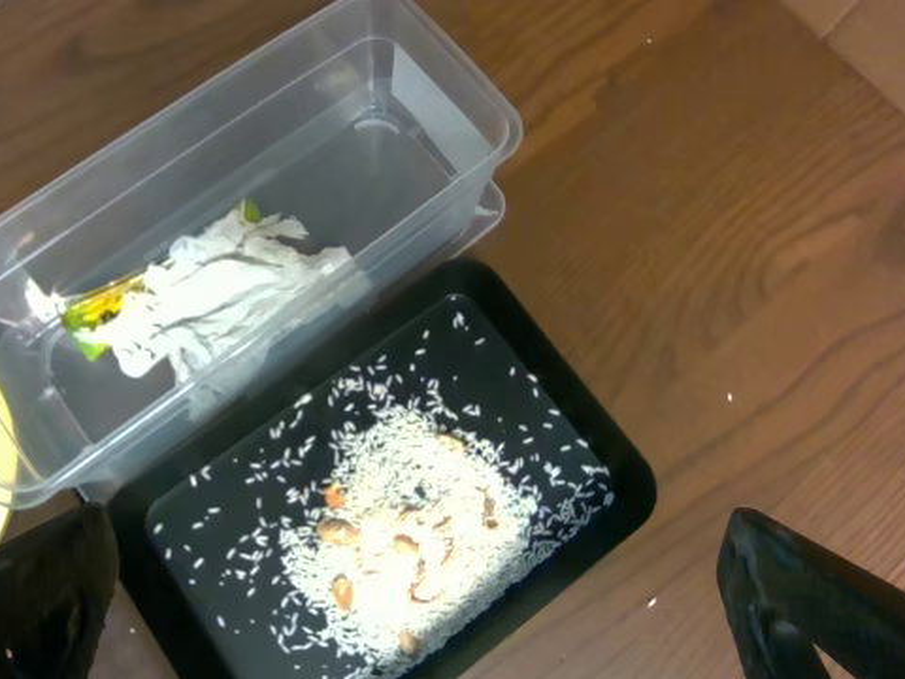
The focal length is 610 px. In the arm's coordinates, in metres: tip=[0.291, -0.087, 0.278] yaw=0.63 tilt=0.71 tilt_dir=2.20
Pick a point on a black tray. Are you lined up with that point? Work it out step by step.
Black tray: pixel (181, 606)
Spot straight below the gripper: (411, 527)
Gap right in the image: about -0.135 m
Gap up in the image: about -0.046 m
Image right, in the arm's axes = (cos(yaw), sin(yaw)) = (cos(0.63), sin(0.63)) = (0.808, 0.589)
Image up, in the arm's axes = (-sin(yaw), cos(yaw)) = (-0.589, 0.808)
Move = gap right * image right + gap up * image up = -0.135 * (0.808, 0.589) + (-0.046) * (-0.589, 0.808) = (-0.082, -0.117) m
New position = tip + move = (0.291, -0.087) + (-0.082, -0.117) = (0.209, -0.204) m
Distance to move = sqrt((-0.082)^2 + (-0.117)^2) = 0.143 m
Lined up (within 0.02 m)? 0.143 >= 0.02, so no
